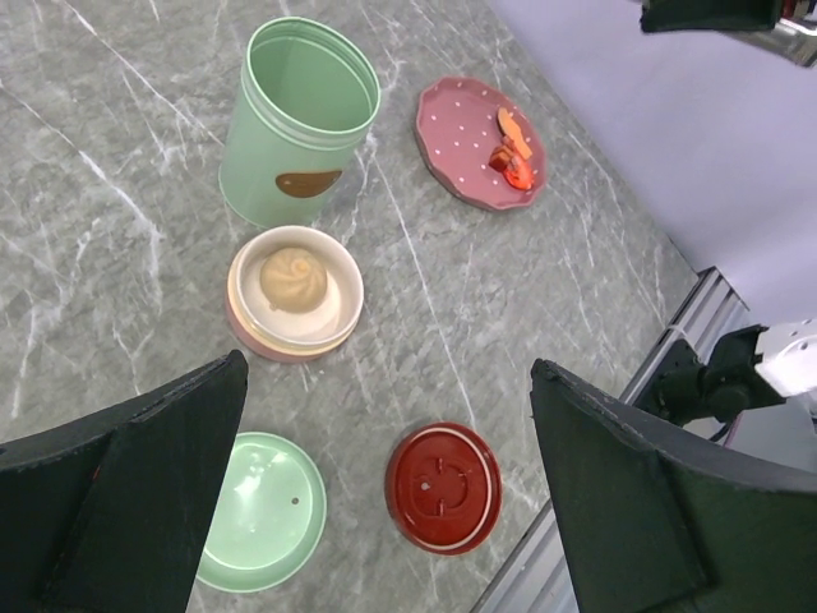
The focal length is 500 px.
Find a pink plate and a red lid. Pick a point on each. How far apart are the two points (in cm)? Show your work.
Pink plate: at (457, 128), depth ≈ 63.7 cm
Red lid: at (443, 485), depth ≈ 47.1 cm
Difference in the image plane ≈ 39.9 cm
Depth difference = 63.7 - 47.1 = 16.6 cm
Straight-line distance = sqrt(difference in the image plane^2 + depth difference^2) = sqrt(39.9^2 + 16.6^2) = 43.2 cm
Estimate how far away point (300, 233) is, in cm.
44.0
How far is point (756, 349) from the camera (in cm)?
52.4
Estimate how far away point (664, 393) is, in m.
0.627
